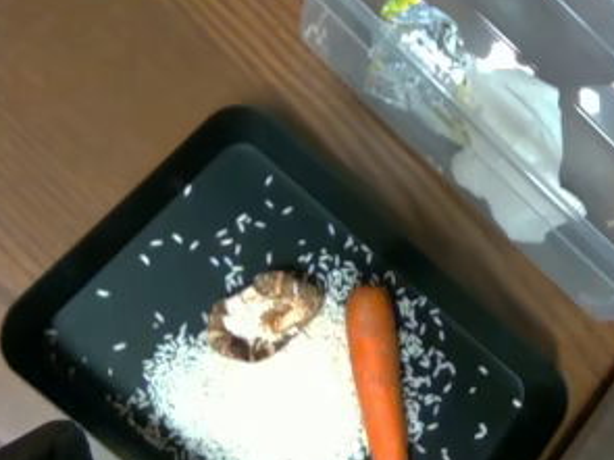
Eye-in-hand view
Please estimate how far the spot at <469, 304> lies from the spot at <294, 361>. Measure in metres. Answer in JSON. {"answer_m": 0.115}
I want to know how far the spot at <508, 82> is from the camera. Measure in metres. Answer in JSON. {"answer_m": 0.434}
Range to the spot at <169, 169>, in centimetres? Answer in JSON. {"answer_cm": 41.2}
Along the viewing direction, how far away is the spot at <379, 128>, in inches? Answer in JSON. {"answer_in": 17.7}
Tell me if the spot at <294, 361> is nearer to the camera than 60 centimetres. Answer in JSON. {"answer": true}
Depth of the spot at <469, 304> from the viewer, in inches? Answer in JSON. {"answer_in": 16.7}
